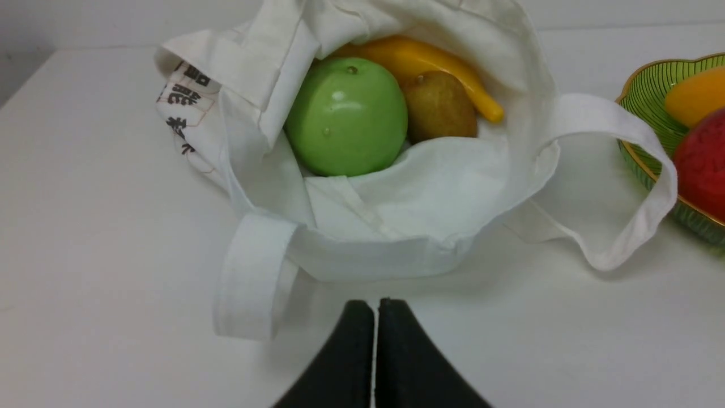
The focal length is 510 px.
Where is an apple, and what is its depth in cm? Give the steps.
Pixel: (346, 123)
Endpoints: (346, 58), (346, 175)
Span in the image = 175 - 58 = 117 px
Actual span ~ 7.4 cm
Depth = focal length * actual span / span in the image = 510 * 7.4 / 117 = 32.3 cm
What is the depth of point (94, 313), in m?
0.29
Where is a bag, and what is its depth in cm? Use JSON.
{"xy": [388, 224], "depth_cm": 31.9}
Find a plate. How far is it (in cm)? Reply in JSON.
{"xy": [653, 80], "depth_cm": 40.6}
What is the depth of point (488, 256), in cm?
31.4
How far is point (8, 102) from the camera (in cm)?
47.2
